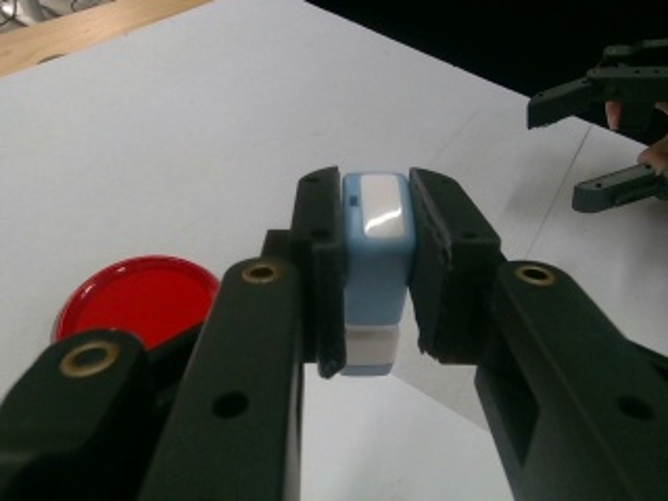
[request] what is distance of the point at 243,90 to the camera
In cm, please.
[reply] Around 37.4 cm.
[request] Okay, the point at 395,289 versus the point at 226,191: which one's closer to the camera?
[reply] The nearer one is the point at 395,289.
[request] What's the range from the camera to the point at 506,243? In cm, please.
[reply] I'd estimate 30.0 cm.
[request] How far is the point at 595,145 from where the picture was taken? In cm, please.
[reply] 40.3 cm or so.
